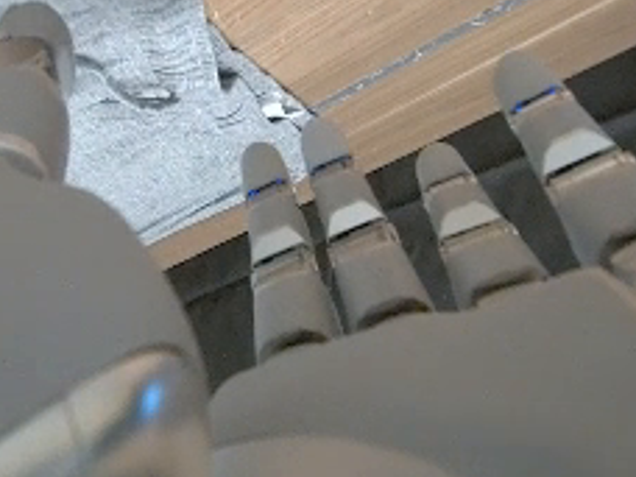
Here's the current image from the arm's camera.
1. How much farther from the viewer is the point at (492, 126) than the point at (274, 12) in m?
The point at (492, 126) is farther by 0.367 m.
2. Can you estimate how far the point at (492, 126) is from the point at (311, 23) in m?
0.386 m
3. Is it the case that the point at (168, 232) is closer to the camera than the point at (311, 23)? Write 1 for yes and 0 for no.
0
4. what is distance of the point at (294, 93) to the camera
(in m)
0.420 m, roughly.
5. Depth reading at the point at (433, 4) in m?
I'd estimate 0.376 m.
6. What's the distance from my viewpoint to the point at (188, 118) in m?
Its depth is about 0.365 m.
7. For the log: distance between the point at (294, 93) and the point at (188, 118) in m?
Estimated: 0.087 m.
